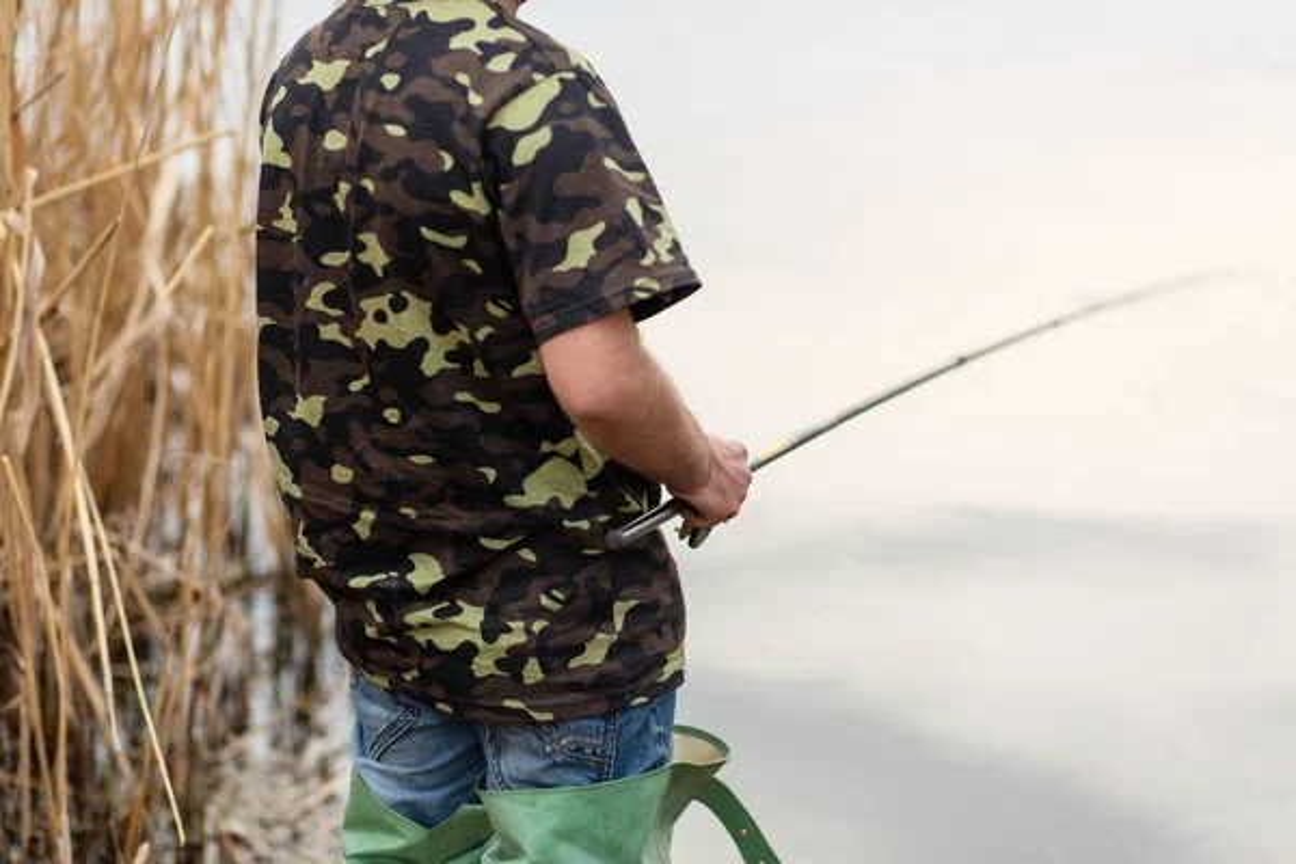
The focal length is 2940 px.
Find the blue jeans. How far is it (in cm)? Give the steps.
Position in the image: (497, 752)
Endpoints: (355, 757), (670, 748)
Apparent size = sqrt((670 - 355)^2 + (757 - 748)^2) = 315 px
Physical size: about 37.7 cm
Distance = focal length * physical size / apparent size = 2940 * 37.7 / 315 = 351.9 cm
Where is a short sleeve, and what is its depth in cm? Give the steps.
Position in the image: (582, 208)
Endpoints: (536, 83), (616, 309)
Apparent size = sqrt((616 - 536)^2 + (309 - 83)^2) = 240 px
Physical size: about 25.2 cm
Distance = focal length * physical size / apparent size = 2940 * 25.2 / 240 = 308.7 cm
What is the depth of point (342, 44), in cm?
327.0
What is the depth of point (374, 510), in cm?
335.2
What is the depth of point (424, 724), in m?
3.506
